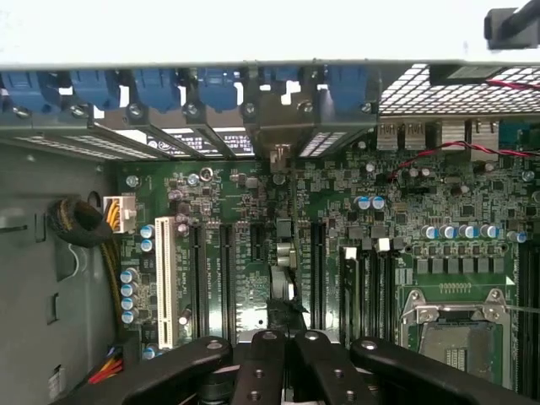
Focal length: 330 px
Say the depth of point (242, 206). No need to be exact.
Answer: 9 inches
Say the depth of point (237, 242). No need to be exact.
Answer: 9 inches
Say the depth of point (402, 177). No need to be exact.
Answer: 9 inches
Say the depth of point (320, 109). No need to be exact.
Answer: 5 inches
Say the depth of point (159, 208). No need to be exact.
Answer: 9 inches
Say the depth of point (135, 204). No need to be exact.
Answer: 9 inches
